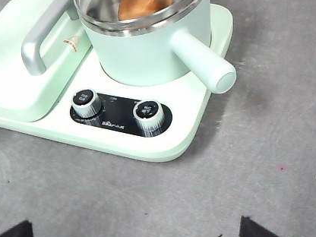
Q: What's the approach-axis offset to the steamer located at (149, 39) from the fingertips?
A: Approximately 27.8 centimeters.
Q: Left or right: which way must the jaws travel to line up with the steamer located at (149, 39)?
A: Right.
